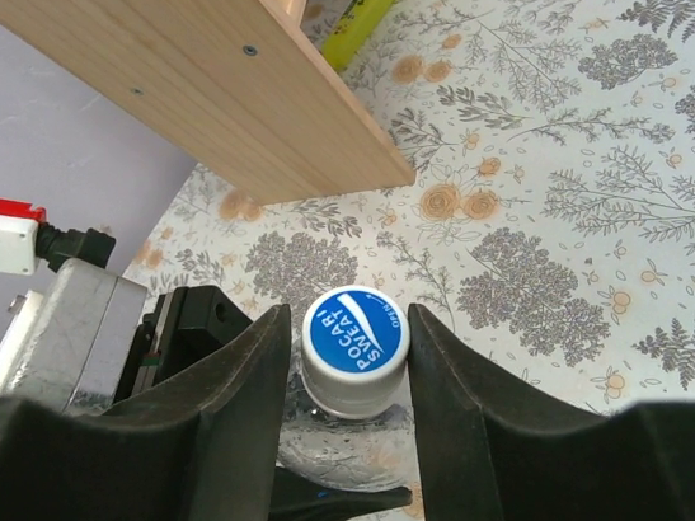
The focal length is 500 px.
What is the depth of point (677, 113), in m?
0.388
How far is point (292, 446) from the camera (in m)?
0.185
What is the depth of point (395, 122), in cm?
53.7
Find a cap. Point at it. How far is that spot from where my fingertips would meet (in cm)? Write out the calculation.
Where the fingertips would meet: at (347, 317), depth ≈ 14.9 cm
Cap: at (353, 341), depth ≈ 13.2 cm
Ahead = object depth - fingertip depth = 13.2 - 14.9 = -1.7 cm
Right of the fingertips ≈ 0.2 cm
Down from the fingertips ≈ 0.4 cm
Distance = √(ahead² + right² + down²) = √((-1.7)² + 0.2² + 0.4²) = 1.8 cm
